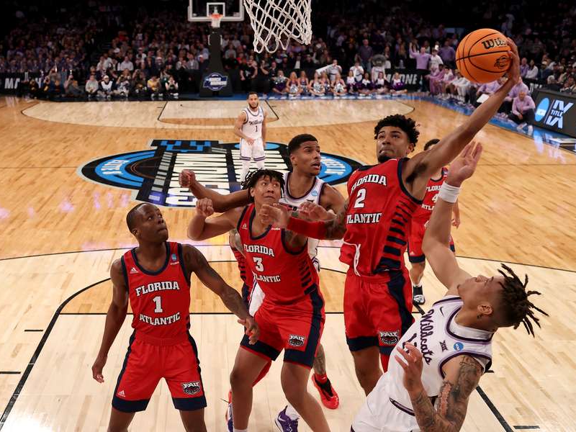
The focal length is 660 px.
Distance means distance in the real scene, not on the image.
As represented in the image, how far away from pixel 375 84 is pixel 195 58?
6844mm

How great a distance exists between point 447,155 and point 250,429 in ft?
7.40

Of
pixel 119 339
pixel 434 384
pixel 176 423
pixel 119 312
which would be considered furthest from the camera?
pixel 119 339

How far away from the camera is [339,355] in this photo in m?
5.50

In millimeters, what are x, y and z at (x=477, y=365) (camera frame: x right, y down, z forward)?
(772, 608, 2698)

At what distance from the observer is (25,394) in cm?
484

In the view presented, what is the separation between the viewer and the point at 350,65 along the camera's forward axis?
27.1m

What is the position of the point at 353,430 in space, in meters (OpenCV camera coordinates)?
(0.31, 1.00, 3.09)

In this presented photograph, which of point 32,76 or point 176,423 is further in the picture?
point 32,76

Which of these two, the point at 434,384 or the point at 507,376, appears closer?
the point at 434,384

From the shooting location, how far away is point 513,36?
27.6 meters

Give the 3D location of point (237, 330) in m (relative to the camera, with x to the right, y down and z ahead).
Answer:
(-0.45, 1.02, 5.94)

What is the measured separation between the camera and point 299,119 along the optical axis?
18.5 m

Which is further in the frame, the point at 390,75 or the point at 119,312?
the point at 390,75

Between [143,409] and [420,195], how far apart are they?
206 cm

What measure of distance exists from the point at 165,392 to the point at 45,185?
23.2 feet

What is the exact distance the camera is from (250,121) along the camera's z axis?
1073cm

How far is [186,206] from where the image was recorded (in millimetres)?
9779

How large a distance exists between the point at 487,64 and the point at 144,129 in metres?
13.8

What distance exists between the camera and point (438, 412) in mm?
2618

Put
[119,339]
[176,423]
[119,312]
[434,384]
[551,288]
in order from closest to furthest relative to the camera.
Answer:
[434,384] → [119,312] → [176,423] → [119,339] → [551,288]

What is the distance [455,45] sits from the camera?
2711cm

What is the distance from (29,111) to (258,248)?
17.5 metres
